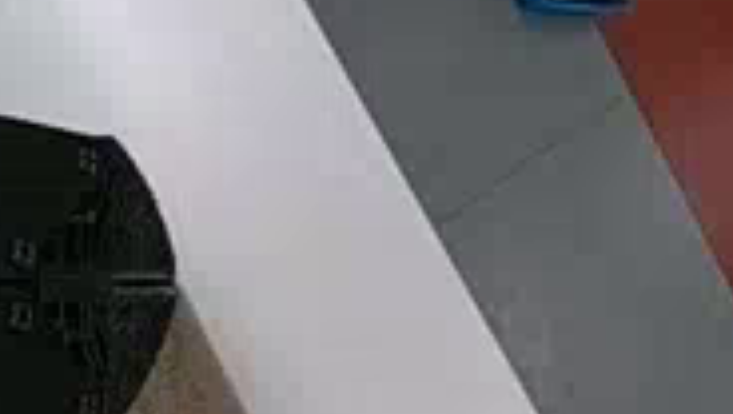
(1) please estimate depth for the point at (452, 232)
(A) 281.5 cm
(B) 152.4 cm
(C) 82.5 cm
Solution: B
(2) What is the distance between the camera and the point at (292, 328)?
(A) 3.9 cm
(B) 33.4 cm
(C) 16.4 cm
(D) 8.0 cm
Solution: B
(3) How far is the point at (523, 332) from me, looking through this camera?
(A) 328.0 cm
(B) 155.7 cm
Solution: B
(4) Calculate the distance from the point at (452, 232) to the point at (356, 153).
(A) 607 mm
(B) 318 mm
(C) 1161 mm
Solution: C
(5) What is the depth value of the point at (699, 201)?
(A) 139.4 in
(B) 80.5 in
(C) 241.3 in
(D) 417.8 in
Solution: B
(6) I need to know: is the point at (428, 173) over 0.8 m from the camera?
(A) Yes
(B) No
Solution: A
